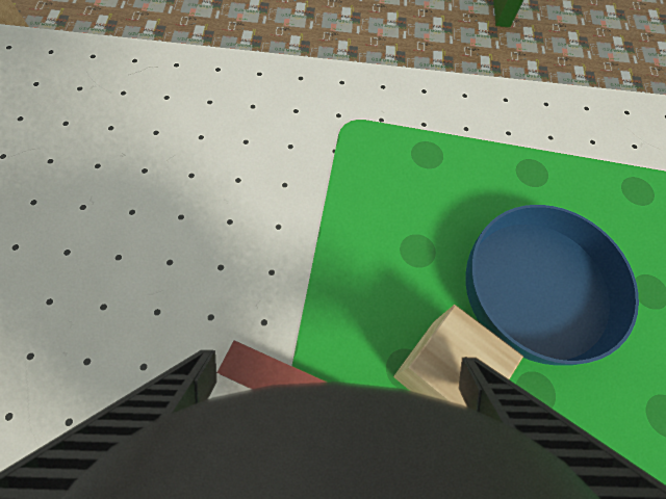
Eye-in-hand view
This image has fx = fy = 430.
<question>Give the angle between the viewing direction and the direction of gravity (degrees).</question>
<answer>23 degrees.</answer>
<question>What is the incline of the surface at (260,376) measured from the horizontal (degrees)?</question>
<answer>0 degrees.</answer>
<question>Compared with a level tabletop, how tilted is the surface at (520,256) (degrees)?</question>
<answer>0 degrees.</answer>
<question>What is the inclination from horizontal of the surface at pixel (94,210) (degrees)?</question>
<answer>0 degrees.</answer>
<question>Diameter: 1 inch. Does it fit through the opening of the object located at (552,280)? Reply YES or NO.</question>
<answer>YES.</answer>
